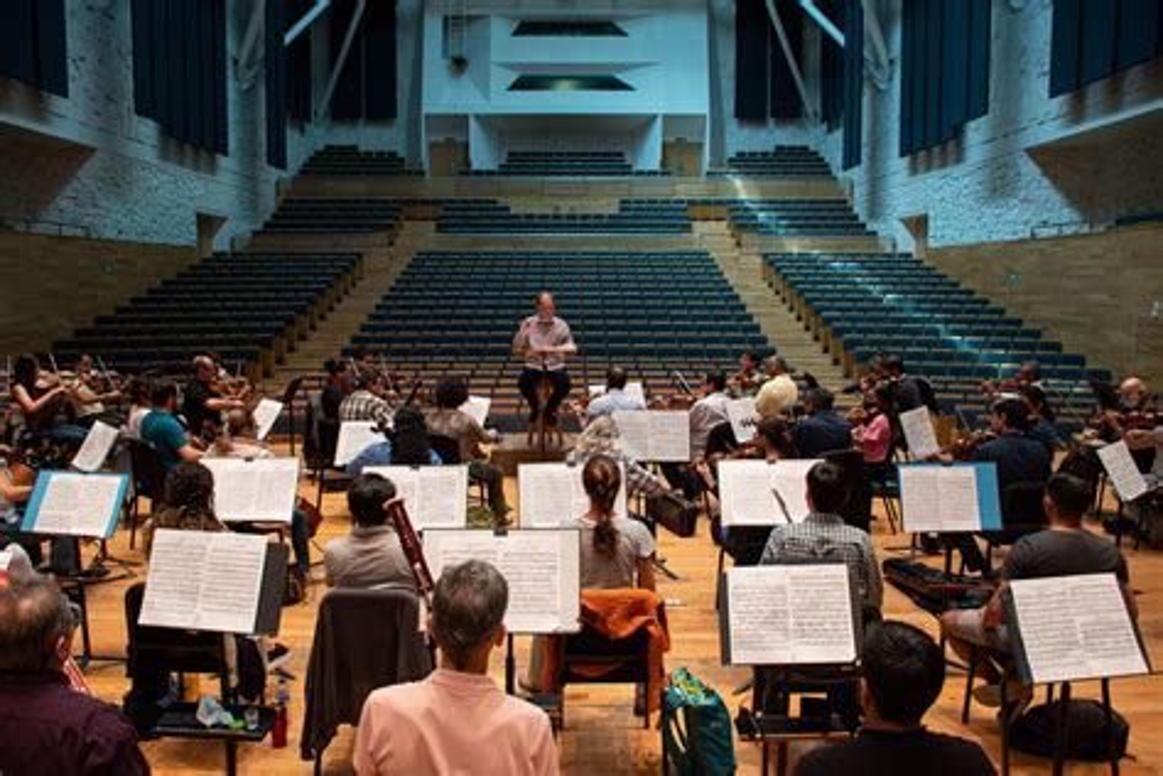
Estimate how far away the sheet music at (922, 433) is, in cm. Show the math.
Edge pixels: (913, 409), (926, 458)
Physical size ≈ 37.9 cm
Size in the image = √((926 - 913)² + (458 - 409)²) = 51 px
Focal length ≈ 950 px
Distance = focal length × physical size / size in the image = 950 × 37.9 / 51 = 706.0 cm
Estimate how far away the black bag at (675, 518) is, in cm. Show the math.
Edge pixels: (646, 498), (696, 527)
Physical size ≈ 34.7 cm
Size in the image = √((696 - 646)² + (527 - 498)²) = 58 px
Distance = focal length × physical size / size in the image = 950 × 34.7 / 58 = 568.4 cm
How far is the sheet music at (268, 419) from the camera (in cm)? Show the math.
Edge pixels: (278, 401), (257, 438)
Physical size ≈ 38.1 cm
Size in the image = √((278 - 257)² + (438 - 401)²) = 43 px
Distance = focal length × physical size / size in the image = 950 × 38.1 / 43 = 841.7 cm
